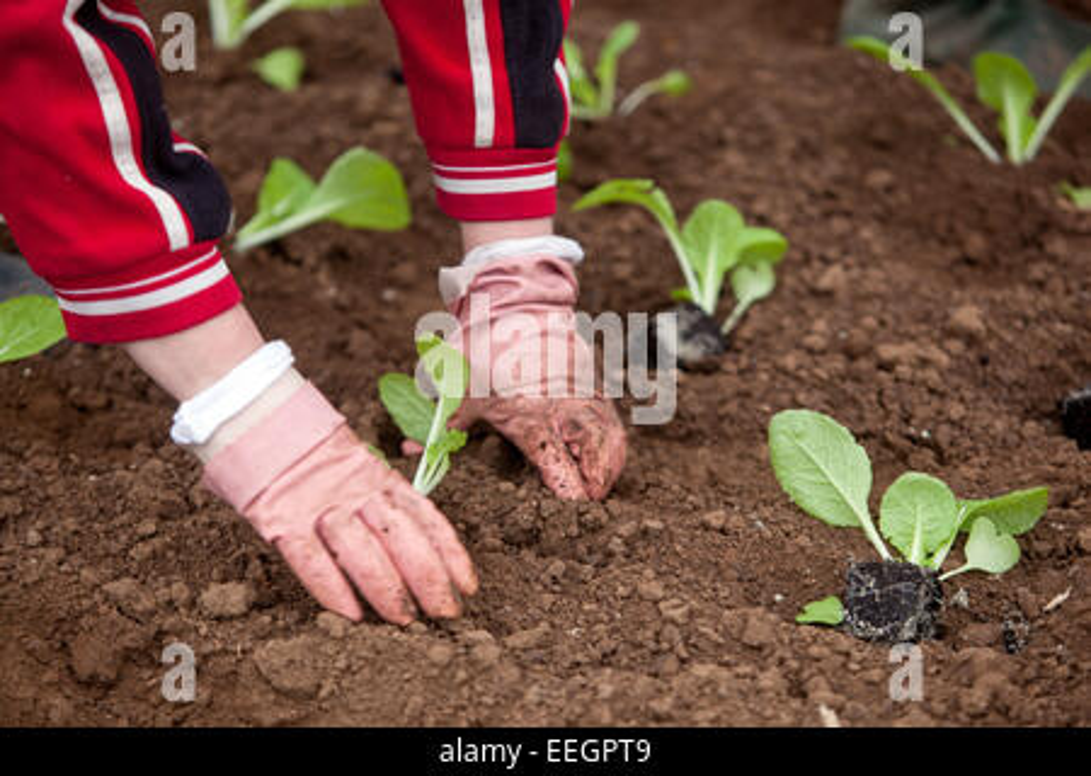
Of the two objects, the green seedling leaf near (328, 200) and the white glove cuff near (503, 253), the larger is the green seedling leaf.
Measured in 3D, the distance from the small plant in soil near (900, 522) to the white glove cuff near (503, 253) is three hundred five millimetres.
The green seedling leaf near (328, 200) and the pink rubber glove near (343, 515) are four hundred two millimetres apart.
